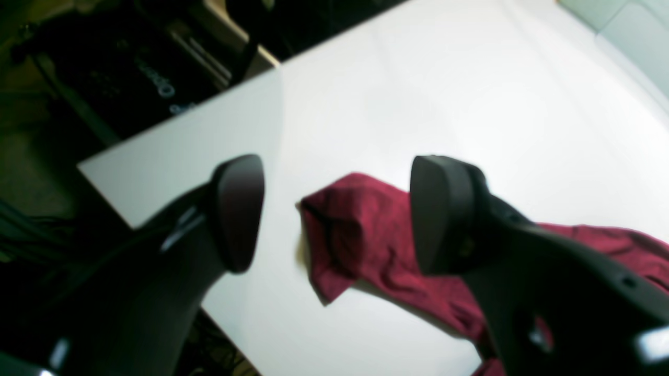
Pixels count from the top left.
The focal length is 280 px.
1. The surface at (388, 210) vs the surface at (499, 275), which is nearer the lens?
the surface at (499, 275)
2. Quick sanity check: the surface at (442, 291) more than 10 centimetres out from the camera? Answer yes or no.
yes
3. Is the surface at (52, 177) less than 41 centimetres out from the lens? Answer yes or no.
no
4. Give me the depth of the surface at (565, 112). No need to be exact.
40 centimetres
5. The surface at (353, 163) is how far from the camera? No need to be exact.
27 centimetres
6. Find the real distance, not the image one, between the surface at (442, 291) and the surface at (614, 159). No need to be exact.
34 centimetres
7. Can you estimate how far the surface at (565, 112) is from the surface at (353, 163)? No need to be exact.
34 centimetres
